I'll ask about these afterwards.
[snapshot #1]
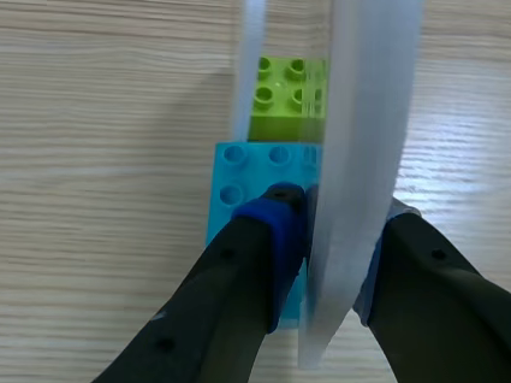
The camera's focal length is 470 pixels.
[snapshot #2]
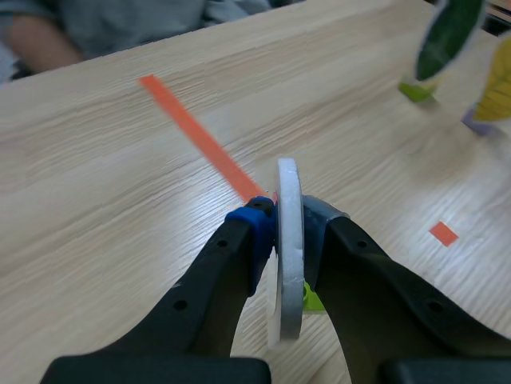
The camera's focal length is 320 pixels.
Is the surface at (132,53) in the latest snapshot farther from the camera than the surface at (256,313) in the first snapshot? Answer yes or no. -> Yes
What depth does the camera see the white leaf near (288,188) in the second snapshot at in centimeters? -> 13.1
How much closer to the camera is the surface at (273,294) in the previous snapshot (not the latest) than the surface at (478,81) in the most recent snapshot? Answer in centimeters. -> 28.2
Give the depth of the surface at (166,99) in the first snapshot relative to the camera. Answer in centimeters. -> 22.1
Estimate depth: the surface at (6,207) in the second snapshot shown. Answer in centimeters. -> 24.9
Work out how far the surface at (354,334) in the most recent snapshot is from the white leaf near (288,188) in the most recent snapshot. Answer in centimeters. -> 6.0
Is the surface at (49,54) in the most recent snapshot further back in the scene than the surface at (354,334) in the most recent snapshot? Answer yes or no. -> Yes
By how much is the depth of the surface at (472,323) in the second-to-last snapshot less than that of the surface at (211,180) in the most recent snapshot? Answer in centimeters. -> 19.4
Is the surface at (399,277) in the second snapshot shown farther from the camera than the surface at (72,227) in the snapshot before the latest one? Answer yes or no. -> No
